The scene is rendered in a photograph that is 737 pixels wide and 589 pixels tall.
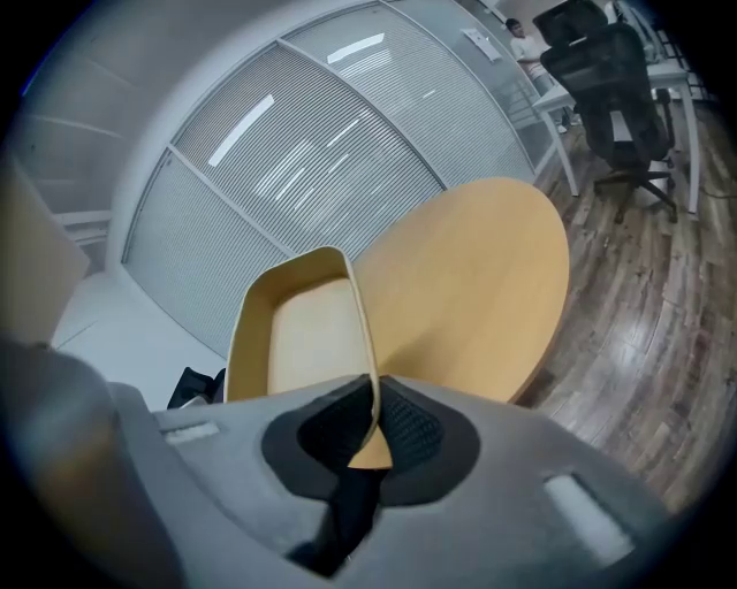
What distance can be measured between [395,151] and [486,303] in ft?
4.41

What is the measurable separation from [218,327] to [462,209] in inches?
71.46

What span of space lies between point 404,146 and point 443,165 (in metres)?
0.35

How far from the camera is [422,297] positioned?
14.41 inches

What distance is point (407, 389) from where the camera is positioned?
0.08m

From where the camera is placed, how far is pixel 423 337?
0.944 ft

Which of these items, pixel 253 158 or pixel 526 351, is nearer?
pixel 526 351

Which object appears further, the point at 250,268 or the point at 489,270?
the point at 250,268

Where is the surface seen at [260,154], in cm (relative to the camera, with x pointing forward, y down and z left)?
(88.6, -94.0, 74.4)

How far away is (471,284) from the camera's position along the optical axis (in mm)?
279

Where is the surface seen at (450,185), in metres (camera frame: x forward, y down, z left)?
(1.206, -0.863, -0.653)

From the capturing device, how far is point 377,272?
681mm

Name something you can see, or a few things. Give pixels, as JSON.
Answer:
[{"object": "container", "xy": [303, 335]}]

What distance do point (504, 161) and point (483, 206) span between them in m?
1.68

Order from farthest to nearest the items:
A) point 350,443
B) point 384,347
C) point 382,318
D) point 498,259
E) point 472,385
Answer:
point 382,318
point 384,347
point 498,259
point 472,385
point 350,443

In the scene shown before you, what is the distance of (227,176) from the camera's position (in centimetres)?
87.2

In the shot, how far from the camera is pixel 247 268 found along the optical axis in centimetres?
110.8

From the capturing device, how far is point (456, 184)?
1.21m
